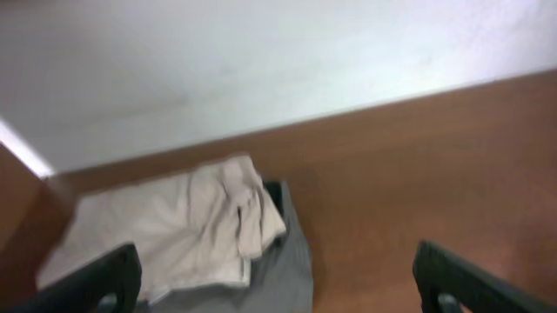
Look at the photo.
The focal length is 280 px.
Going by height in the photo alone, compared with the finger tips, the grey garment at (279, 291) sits lower.
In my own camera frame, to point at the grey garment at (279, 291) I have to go down.
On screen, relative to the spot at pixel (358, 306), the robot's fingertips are higher.
